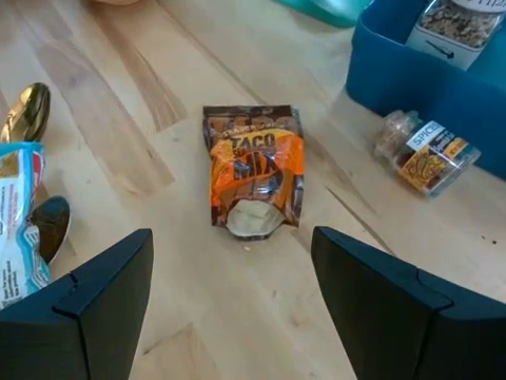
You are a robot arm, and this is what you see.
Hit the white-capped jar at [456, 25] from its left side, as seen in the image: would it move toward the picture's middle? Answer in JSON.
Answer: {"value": "no"}
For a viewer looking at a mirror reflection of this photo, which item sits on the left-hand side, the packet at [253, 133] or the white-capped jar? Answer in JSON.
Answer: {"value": "the white-capped jar"}
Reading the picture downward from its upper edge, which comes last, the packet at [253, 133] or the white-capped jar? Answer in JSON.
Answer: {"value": "the packet"}
